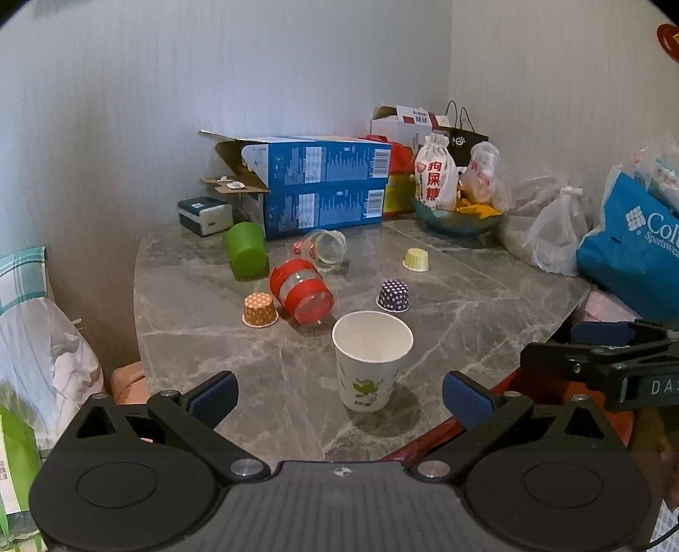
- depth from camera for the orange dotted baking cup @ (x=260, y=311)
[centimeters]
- 39 cm.
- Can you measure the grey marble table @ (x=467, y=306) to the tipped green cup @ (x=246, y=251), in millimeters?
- 356 mm.
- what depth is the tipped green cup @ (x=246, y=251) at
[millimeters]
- 481 mm.
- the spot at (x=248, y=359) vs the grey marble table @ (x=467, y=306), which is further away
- The grey marble table @ (x=467, y=306).
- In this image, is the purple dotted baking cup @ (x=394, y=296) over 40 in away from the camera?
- No.
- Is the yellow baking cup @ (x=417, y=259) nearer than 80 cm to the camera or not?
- Yes.
